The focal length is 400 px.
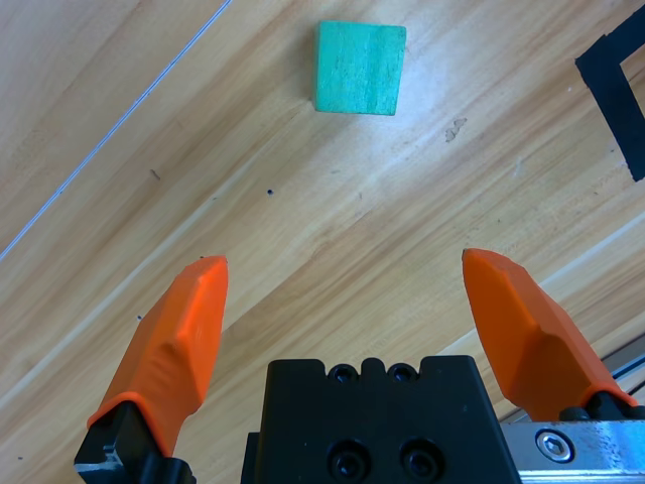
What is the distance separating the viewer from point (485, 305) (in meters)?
0.122

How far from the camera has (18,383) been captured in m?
0.307

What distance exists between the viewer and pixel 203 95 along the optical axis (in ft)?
0.740

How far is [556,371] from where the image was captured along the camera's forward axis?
0.091 m

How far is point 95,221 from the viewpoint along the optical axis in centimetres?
25.4

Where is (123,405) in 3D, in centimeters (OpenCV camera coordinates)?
(-3.9, 3.2, 7.8)

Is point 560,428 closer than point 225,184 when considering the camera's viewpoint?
Yes

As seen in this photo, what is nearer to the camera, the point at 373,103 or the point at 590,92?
the point at 373,103

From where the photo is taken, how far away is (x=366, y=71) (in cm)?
18.9

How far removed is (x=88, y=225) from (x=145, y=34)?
0.123 metres

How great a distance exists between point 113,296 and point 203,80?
16.3cm

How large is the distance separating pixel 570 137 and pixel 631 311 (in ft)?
0.570

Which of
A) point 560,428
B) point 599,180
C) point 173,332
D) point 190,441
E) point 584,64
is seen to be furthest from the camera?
point 190,441

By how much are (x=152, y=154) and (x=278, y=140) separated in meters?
0.076

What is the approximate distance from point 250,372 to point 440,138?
22.8cm

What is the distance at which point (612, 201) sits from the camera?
0.915 ft

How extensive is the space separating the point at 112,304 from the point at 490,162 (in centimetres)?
27.8

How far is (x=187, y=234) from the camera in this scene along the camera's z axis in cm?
26.3

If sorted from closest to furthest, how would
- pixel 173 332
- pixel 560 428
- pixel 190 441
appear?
1. pixel 560 428
2. pixel 173 332
3. pixel 190 441

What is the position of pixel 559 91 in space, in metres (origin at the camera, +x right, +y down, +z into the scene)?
(0.147, -0.095, 0.241)

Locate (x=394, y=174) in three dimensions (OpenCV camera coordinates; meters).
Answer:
(0.047, -0.045, 0.257)

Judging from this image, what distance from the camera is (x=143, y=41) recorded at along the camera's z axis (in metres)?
0.211

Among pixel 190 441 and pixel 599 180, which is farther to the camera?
pixel 190 441
